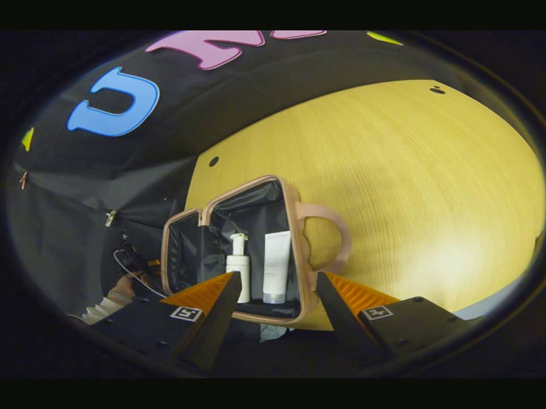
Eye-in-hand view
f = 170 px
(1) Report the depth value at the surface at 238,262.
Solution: Roughly 31.7 cm.
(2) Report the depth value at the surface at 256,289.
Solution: Roughly 30.8 cm.
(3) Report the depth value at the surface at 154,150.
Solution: Roughly 47.2 cm.
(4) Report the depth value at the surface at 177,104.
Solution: Roughly 37.5 cm.
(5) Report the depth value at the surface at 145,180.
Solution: Roughly 50.8 cm.
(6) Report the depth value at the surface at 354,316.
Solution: Roughly 6.5 cm.
